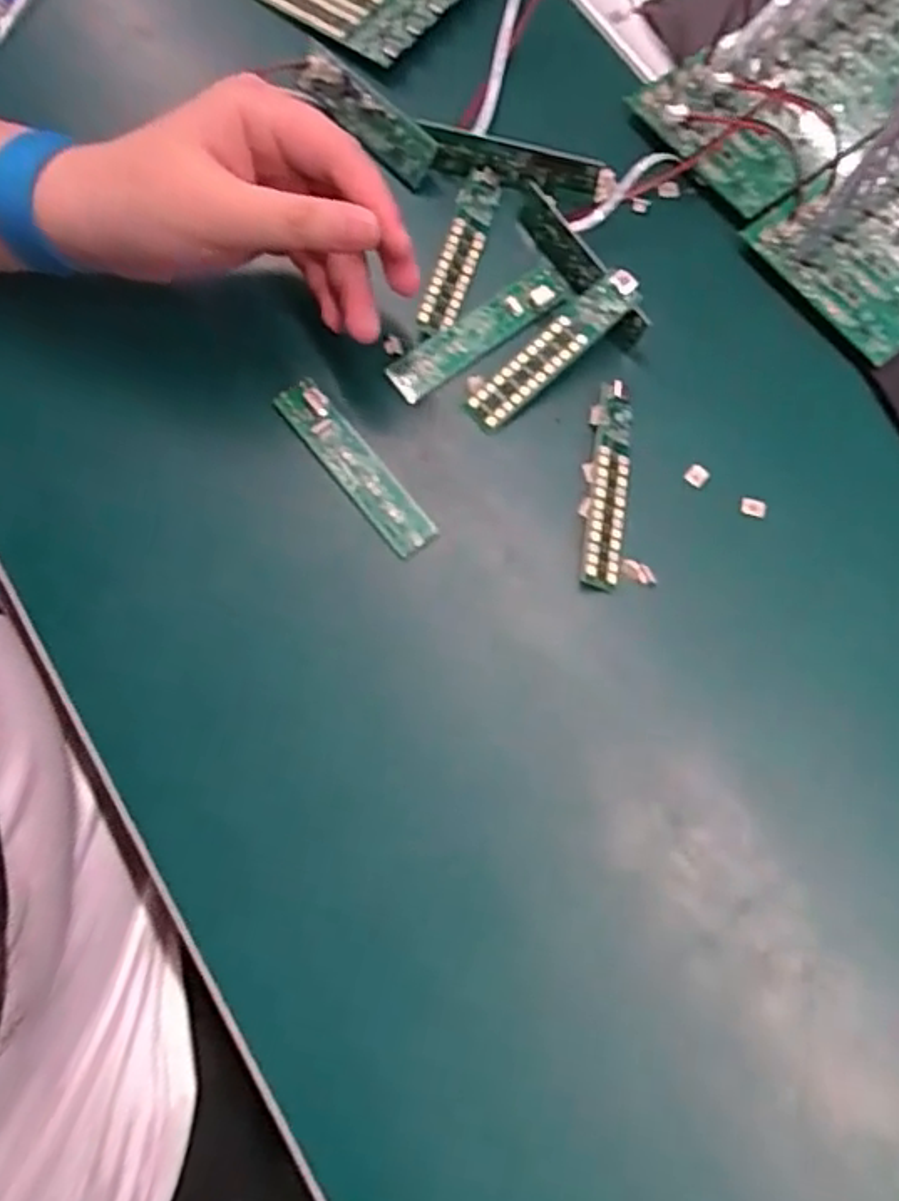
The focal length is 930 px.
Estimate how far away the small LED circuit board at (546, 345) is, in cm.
38.3
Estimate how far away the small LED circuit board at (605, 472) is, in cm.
37.2
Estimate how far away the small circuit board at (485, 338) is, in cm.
39.4
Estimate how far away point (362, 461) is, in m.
0.364
